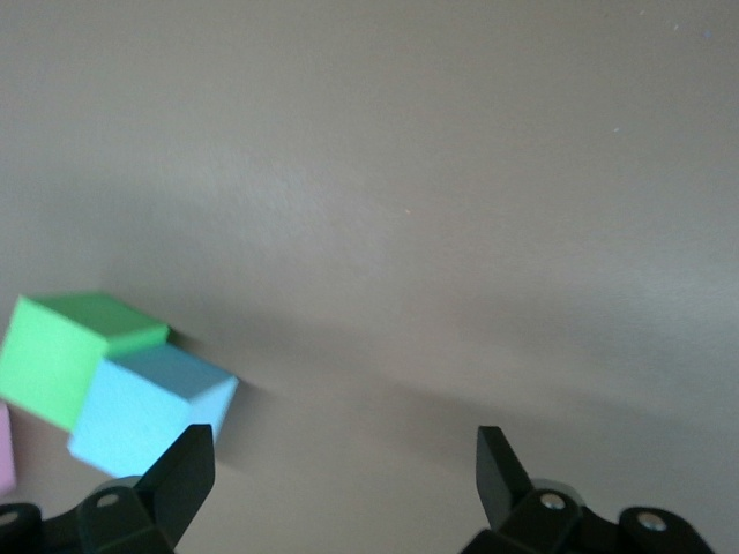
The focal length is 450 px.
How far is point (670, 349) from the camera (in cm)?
26.3
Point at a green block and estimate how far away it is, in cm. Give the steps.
Location: (60, 337)
Endpoints: (43, 418), (105, 294)
Size in the image = sqrt((105 - 43)^2 + (418 - 294)^2) = 139 px
True size: about 8.6 cm
Depth = focal length * true size / size in the image = 450 * 8.6 / 139 = 27.8 cm
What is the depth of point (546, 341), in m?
0.27
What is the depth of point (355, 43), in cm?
28.2
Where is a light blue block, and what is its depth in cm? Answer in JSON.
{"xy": [155, 391], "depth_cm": 24.5}
